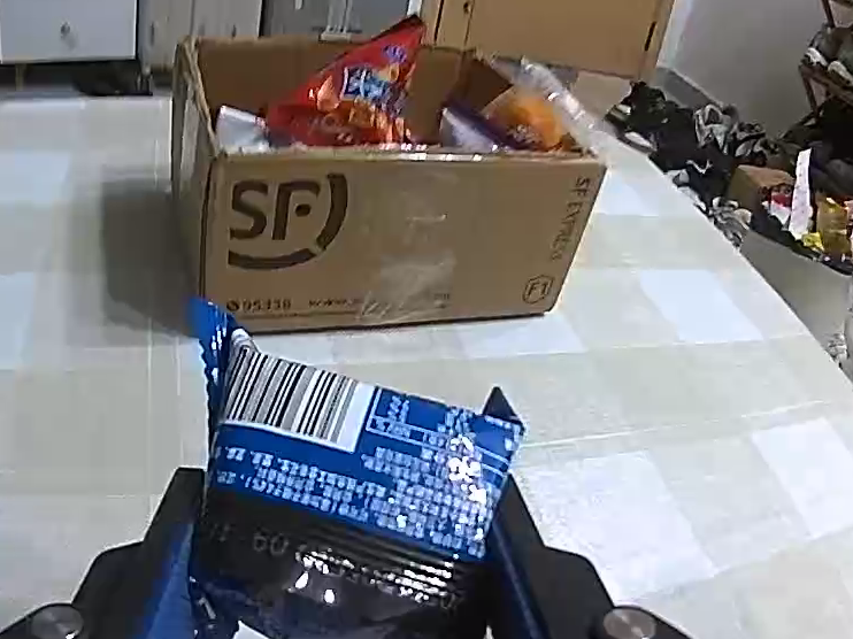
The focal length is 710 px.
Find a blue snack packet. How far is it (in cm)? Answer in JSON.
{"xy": [348, 497], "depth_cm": 10.7}
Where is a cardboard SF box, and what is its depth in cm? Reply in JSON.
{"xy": [361, 237], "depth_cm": 35.9}
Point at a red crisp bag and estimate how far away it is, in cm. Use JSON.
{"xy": [348, 102], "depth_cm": 37.2}
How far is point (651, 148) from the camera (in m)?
1.85
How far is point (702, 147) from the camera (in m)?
1.81
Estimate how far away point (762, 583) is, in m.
0.29
